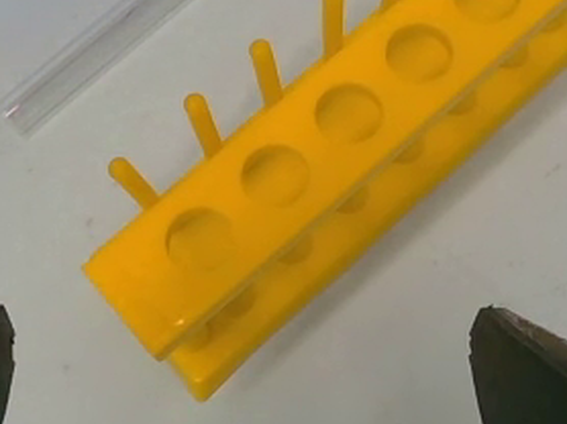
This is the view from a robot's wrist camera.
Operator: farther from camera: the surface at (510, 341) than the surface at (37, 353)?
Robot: no
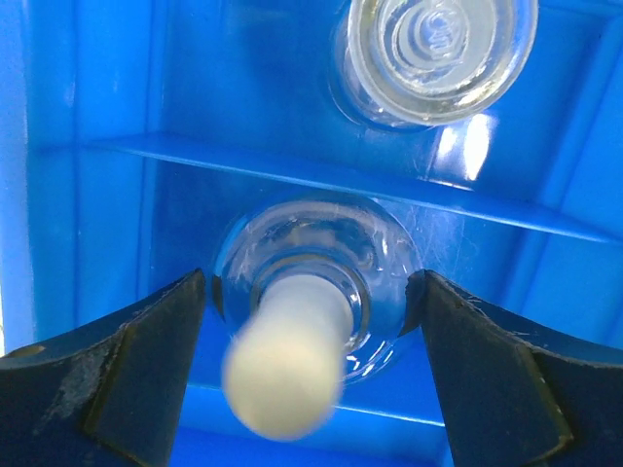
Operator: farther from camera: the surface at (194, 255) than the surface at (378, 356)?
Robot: yes
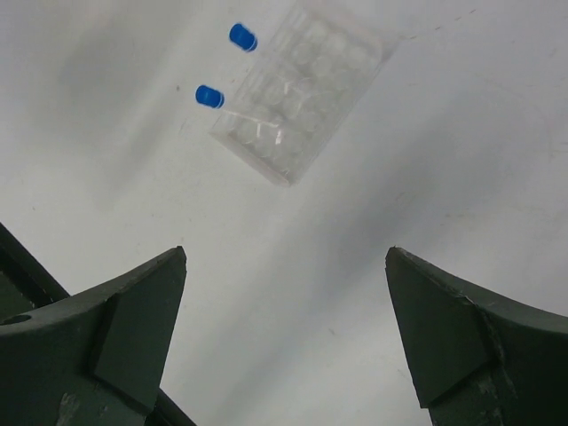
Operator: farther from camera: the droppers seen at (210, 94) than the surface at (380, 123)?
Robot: no
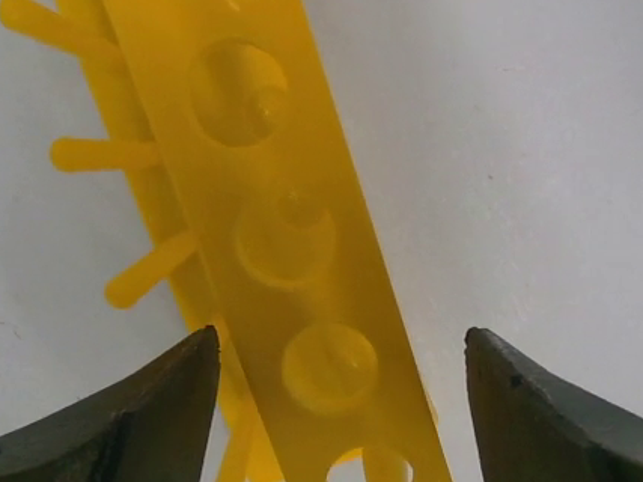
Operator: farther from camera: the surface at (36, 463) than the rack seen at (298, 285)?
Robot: no
